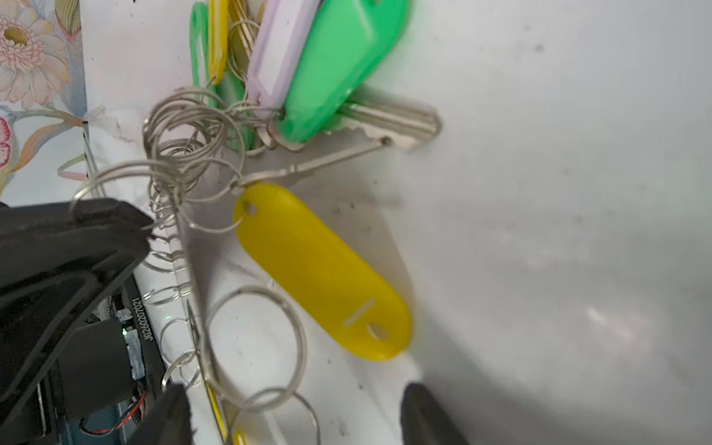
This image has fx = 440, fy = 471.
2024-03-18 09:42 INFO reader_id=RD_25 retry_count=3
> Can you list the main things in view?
Keys, colored plastic tags, metal rings, black gripper parts
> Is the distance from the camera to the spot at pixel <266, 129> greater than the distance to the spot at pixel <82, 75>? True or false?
false
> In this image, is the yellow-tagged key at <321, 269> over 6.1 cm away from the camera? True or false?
true
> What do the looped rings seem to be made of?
They seem to be made of thin, silvery metal wire.
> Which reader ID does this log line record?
RD_25
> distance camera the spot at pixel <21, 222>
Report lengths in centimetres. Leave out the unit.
8.3
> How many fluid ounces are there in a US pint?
There are 16 US fluid ounces in a US pint.
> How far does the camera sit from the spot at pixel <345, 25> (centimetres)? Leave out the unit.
8.8
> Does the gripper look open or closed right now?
It looks open
